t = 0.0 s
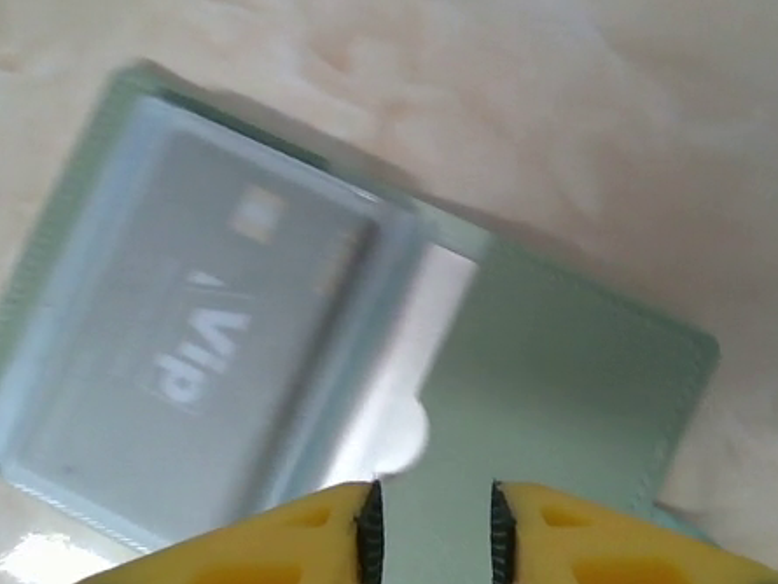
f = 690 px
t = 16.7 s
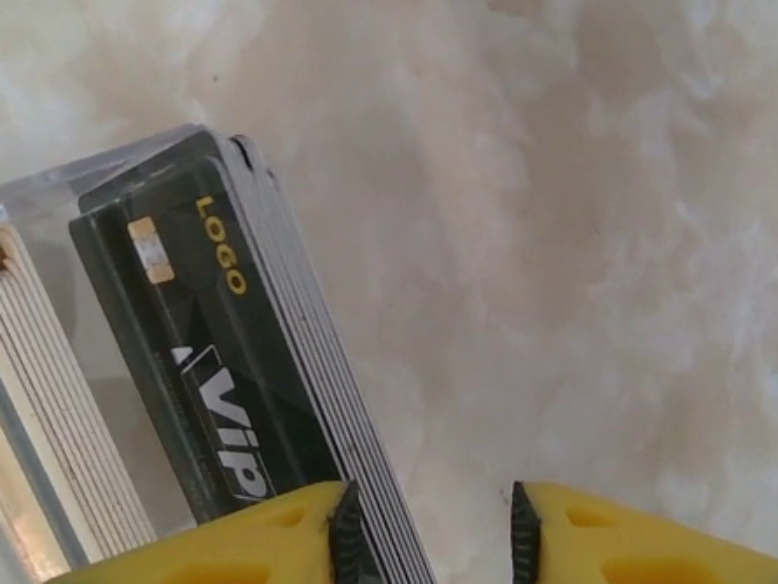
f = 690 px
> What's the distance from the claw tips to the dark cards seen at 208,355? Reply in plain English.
Roughly 46 mm.
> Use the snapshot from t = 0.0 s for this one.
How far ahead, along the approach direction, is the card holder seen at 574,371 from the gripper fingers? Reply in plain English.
Something like 61 mm.
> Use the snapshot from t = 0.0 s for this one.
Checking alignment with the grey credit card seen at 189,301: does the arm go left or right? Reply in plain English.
Left, as far as I can tell.
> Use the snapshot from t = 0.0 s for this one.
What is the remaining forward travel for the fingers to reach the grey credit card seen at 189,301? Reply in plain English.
About 69 mm.
